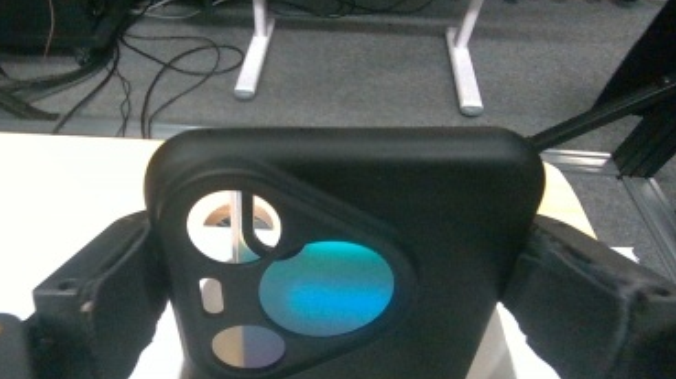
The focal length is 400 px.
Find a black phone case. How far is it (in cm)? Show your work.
Location: (345, 292)
Endpoints: (167, 278), (508, 278)
Size in pixels = 508 - 167 = 341 px
True size ≈ 7.3 cm
Distance from the camera = focal length * true size / size in pixels = 400 * 7.3 / 341 = 8.6 cm
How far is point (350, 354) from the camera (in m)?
0.094
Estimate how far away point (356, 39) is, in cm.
154.7
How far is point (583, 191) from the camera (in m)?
1.126
